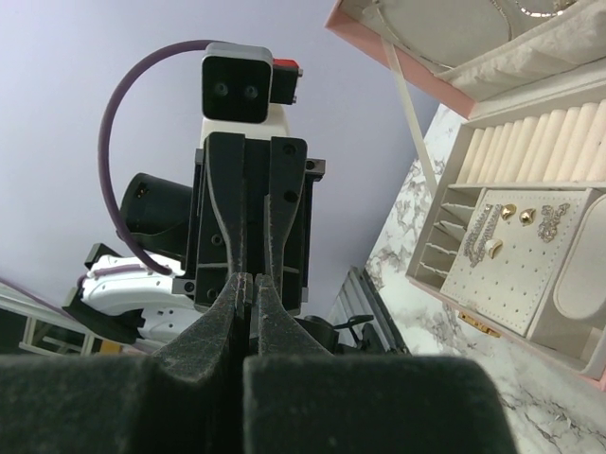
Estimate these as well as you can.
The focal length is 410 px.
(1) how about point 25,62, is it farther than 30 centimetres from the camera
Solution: yes
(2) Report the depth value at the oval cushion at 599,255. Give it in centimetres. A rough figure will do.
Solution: The depth is 22 centimetres.
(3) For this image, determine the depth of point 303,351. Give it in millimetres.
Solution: 79 millimetres.
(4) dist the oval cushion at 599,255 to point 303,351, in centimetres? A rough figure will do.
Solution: Around 21 centimetres.
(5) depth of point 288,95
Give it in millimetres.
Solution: The camera is 263 millimetres from point 288,95.
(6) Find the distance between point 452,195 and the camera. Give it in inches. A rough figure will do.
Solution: Close to 16 inches.
